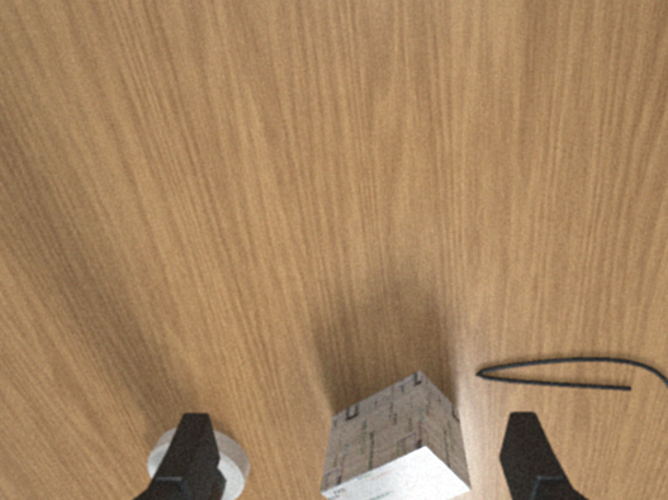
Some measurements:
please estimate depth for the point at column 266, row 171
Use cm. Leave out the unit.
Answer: 26.6
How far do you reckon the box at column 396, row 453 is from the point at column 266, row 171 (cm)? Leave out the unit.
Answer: 20.1
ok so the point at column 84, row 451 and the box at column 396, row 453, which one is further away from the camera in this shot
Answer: point at column 84, row 451
